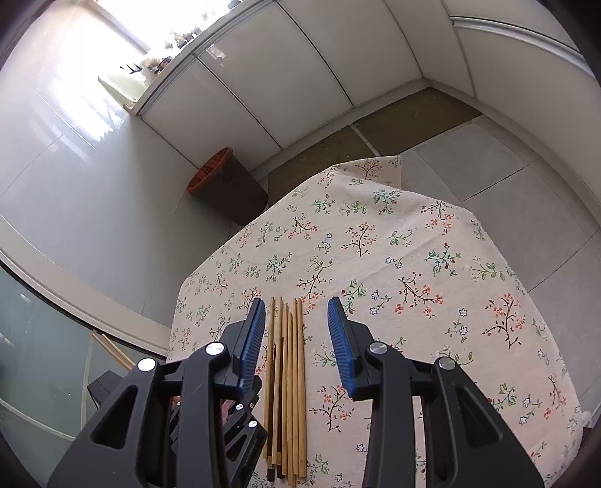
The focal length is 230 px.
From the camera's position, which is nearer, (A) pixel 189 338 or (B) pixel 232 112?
(A) pixel 189 338

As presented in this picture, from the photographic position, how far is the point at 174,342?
17.43 inches

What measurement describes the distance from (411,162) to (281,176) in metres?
0.616

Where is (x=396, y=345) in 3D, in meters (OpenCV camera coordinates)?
(0.103, 0.099, 0.207)

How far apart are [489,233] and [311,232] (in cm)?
43.4

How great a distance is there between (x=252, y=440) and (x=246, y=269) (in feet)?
1.024

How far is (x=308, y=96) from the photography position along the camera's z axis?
33.45 inches

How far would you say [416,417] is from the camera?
0.151 meters

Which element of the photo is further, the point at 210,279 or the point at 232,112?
the point at 232,112

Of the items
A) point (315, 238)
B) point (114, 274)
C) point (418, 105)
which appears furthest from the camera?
point (418, 105)

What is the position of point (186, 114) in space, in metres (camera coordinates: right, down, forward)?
(-0.500, -0.609, 0.836)

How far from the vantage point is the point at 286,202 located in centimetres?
42.7

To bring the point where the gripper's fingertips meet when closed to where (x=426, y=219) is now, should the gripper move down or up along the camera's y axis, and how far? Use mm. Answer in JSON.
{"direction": "up", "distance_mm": 73}

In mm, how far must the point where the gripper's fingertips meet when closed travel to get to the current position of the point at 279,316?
187

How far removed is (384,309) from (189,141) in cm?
110.5

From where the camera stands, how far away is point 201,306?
44.4 centimetres

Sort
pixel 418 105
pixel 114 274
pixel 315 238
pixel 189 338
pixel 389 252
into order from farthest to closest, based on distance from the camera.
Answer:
pixel 418 105
pixel 114 274
pixel 189 338
pixel 315 238
pixel 389 252

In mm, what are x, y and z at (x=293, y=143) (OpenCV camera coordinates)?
(-15, -505, 1038)

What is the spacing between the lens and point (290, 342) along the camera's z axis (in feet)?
0.904

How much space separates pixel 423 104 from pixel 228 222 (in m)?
1.096

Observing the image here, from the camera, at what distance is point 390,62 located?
27.85 inches

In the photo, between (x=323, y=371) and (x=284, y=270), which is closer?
(x=323, y=371)

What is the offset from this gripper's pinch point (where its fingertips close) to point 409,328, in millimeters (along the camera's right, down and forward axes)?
(116, 46, 80)

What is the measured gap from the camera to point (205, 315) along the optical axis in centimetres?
42.3

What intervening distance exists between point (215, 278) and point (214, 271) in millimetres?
18

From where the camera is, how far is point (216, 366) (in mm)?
70

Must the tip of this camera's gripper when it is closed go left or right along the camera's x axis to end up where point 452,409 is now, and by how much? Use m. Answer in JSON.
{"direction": "right", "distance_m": 0.045}
